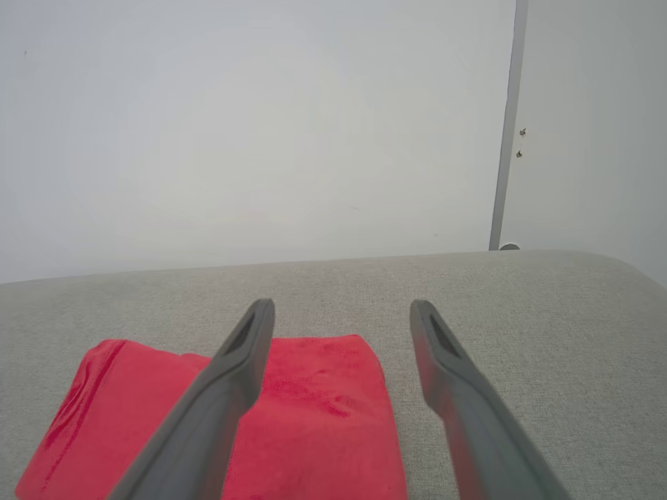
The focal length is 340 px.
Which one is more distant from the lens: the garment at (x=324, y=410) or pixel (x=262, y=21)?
Pixel (x=262, y=21)

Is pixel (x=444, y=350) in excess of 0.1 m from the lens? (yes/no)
No

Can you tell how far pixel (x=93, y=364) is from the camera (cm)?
24.5 cm

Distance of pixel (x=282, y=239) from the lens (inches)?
27.2 in

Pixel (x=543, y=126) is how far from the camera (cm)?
60.2 cm

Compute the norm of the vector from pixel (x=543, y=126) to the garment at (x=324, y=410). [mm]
629 mm

